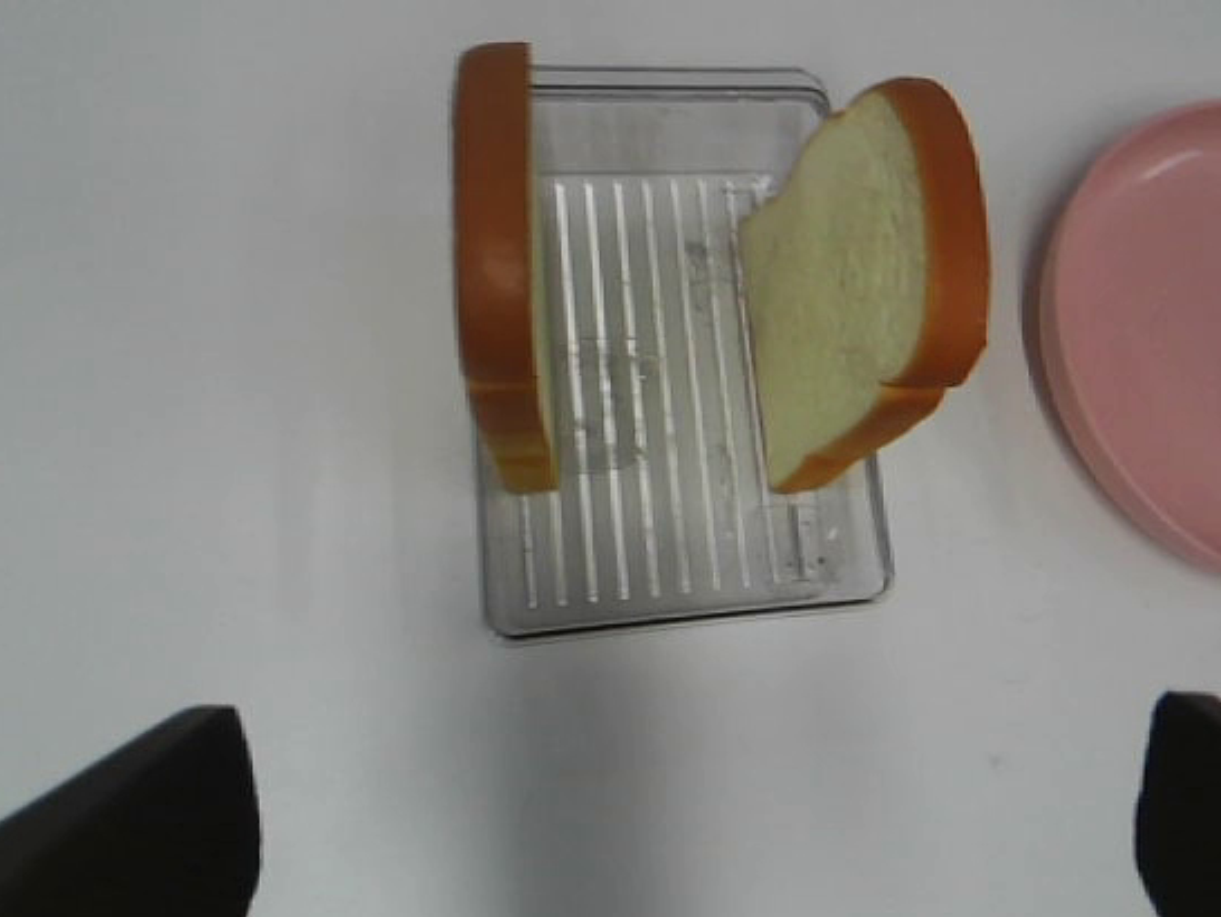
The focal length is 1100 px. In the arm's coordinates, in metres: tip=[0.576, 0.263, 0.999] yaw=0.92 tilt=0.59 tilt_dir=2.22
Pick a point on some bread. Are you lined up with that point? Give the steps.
Bread: pixel (868, 256)
Going straight down, the gripper lands at: (538, 736)
Gap right in the image ≈ 0.082 m
Gap up in the image ≈ 0.139 m
Image right, in the arm's axes = (cos(yaw), sin(yaw)) = (cos(0.92), sin(0.92)) = (0.606, 0.796)
Image up, in the arm's axes = (-sin(yaw), cos(yaw)) = (-0.796, 0.606)
Move = gap right · image right + gap up · image up = 0.082 · (0.606, 0.796) + 0.139 · (-0.796, 0.606) = (-0.061, 0.150) m
Target = tip + move = (0.576, 0.263) + (-0.061, 0.150) = (0.515, 0.413) m
Length of the move = √((-0.061)² + 0.150²) = 0.162 m
Lined up (within 0.02 m)? 0.162 ≥ 0.02, so no
